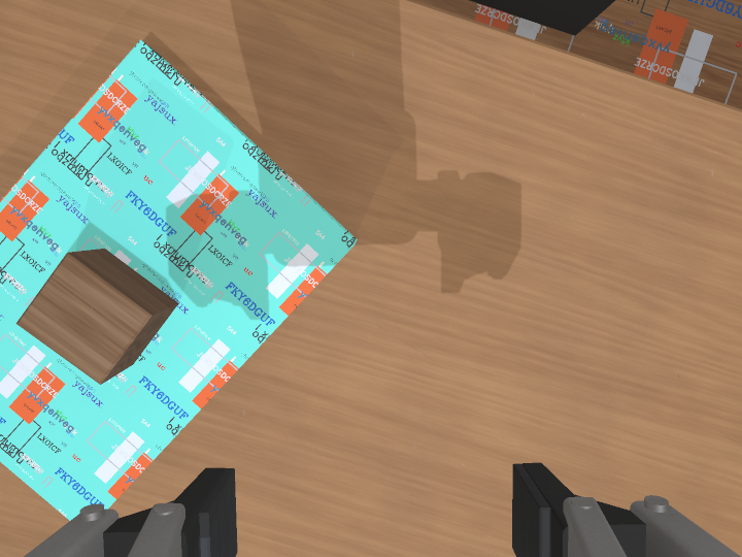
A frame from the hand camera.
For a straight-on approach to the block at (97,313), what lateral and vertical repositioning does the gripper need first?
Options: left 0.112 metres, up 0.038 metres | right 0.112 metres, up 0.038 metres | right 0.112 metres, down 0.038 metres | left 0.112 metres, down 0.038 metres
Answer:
left 0.112 metres, up 0.038 metres
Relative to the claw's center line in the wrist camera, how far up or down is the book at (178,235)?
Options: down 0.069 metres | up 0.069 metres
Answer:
up 0.069 metres
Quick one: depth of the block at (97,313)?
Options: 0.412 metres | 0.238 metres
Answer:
0.238 metres
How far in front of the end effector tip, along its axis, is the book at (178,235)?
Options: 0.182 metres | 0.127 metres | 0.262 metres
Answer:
0.127 metres
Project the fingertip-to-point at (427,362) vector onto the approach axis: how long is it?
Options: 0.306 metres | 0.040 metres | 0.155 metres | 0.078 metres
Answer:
0.155 metres
